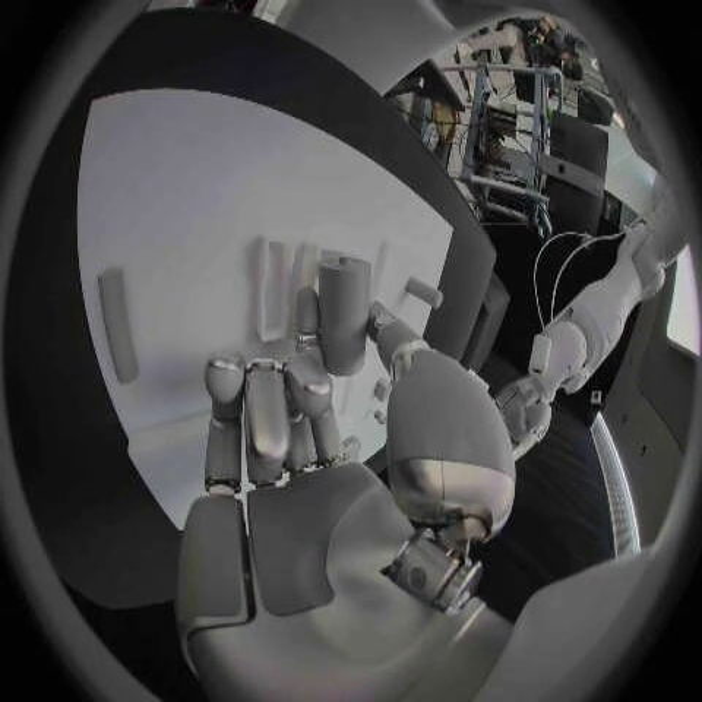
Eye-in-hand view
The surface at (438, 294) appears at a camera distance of 19.7 cm.
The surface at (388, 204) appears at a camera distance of 16.6 cm.
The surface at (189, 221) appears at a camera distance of 8.1 cm.
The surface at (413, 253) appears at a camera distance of 21.7 cm.
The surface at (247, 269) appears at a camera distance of 11.5 cm.
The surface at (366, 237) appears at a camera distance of 16.5 cm.
